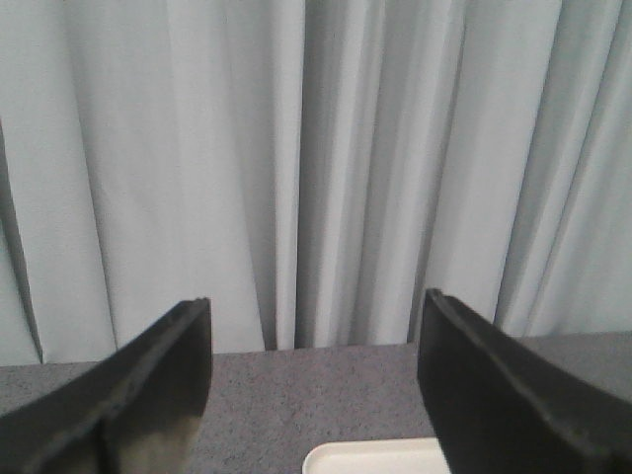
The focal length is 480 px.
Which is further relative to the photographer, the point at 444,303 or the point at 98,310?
the point at 98,310

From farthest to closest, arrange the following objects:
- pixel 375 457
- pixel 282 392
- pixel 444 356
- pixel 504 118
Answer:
pixel 504 118, pixel 282 392, pixel 375 457, pixel 444 356

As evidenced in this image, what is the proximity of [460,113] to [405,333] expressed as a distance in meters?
0.330

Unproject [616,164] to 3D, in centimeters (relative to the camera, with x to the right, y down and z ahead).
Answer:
(44.0, -7.4, 71.7)

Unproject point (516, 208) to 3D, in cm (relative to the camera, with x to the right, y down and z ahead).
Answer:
(27.8, -0.9, 67.7)

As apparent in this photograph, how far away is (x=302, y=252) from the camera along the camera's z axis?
0.673 metres

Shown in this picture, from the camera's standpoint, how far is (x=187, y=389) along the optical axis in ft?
0.309

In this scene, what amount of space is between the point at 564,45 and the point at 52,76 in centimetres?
61.6

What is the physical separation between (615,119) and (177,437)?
28.63 inches

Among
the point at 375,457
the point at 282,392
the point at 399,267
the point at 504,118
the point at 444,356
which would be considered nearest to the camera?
the point at 444,356

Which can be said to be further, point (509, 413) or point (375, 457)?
point (375, 457)

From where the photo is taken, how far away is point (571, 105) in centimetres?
64.5

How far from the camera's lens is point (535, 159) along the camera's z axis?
2.260ft

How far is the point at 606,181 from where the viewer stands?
28.28 inches

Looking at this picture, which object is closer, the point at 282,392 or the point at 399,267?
the point at 282,392

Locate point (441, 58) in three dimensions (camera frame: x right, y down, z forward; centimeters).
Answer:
(14.7, -18.4, 57.4)

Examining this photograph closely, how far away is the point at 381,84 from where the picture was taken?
0.604 meters

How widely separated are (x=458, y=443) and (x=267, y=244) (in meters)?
0.557

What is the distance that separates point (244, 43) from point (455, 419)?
0.518 meters

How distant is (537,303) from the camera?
0.760 metres

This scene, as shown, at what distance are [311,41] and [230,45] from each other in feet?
0.323

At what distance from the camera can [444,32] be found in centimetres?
56.4

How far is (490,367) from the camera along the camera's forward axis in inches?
3.25
